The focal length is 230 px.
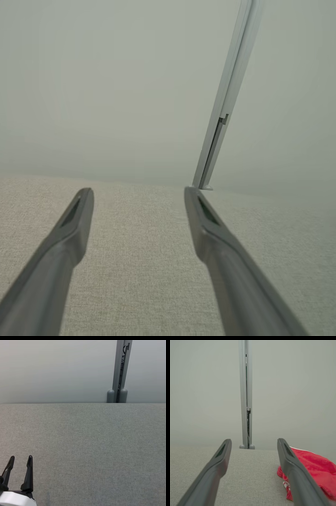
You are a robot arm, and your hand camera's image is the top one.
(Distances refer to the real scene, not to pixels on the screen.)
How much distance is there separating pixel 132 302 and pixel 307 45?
33.10 inches

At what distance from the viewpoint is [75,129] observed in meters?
0.69

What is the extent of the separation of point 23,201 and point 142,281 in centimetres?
24.5

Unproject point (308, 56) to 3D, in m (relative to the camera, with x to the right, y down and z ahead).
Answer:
(0.425, -0.338, 0.740)

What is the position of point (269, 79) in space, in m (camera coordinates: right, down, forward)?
(0.312, -0.274, 0.750)

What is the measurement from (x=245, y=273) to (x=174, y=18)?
0.71 metres

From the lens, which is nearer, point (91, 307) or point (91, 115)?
point (91, 307)

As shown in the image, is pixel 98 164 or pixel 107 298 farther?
pixel 98 164

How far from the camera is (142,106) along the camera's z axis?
2.311 feet

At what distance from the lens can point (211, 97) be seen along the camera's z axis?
735 millimetres

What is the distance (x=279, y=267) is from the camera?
0.32 metres

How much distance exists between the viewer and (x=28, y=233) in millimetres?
284

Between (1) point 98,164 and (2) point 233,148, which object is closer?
(1) point 98,164

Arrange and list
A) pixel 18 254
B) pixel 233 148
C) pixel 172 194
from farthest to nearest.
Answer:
pixel 233 148 → pixel 172 194 → pixel 18 254

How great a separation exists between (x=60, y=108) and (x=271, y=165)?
0.75 metres

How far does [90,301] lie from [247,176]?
767 mm

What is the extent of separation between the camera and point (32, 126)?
66.3 cm

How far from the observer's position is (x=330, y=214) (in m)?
0.54

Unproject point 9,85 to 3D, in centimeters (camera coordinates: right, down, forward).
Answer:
(-44.8, -23.6, 60.7)

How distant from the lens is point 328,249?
0.39 meters

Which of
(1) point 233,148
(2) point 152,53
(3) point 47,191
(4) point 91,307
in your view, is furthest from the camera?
(1) point 233,148

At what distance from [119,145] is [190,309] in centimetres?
57.9

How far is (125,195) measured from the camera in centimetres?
43.7
